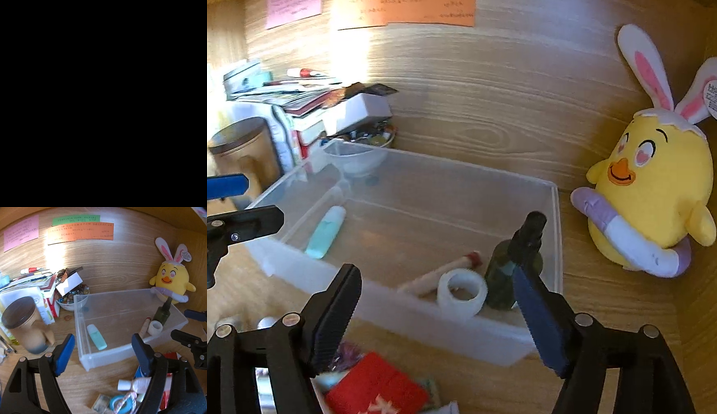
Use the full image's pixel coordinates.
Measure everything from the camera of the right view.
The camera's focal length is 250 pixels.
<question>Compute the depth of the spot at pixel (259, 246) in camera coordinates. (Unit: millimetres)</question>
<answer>About 160 millimetres from the camera.</answer>
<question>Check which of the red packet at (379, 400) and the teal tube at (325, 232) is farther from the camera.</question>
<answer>The teal tube is farther.</answer>
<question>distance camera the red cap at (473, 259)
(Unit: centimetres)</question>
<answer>Roughly 23.3 centimetres from the viewpoint.</answer>
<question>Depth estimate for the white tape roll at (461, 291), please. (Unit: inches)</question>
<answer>It's 8.5 inches away.</answer>
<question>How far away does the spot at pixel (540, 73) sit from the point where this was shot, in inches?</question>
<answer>The depth is 10.8 inches.</answer>
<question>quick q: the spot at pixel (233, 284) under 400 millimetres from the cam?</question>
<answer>yes</answer>
